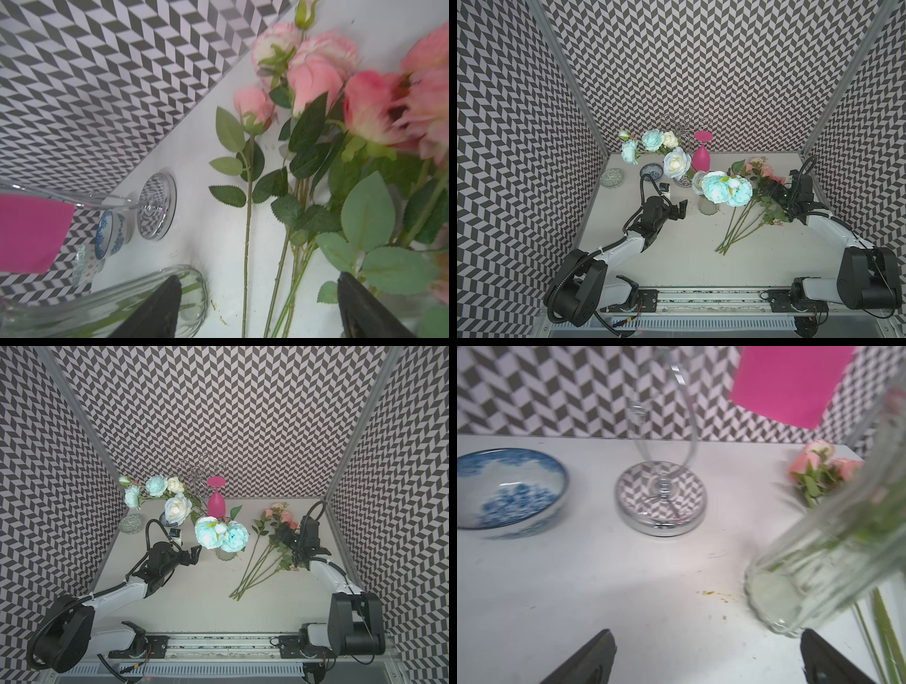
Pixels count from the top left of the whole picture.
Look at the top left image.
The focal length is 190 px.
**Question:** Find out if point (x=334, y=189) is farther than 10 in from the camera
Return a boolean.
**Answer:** false

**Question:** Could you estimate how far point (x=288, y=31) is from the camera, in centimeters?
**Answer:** 23.8 cm

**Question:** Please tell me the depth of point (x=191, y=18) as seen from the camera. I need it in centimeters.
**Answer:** 31.9 cm

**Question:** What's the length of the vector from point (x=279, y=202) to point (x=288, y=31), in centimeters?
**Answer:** 20.3 cm

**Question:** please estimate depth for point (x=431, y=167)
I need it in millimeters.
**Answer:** 133 mm

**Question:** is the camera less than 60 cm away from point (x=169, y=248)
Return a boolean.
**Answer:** true

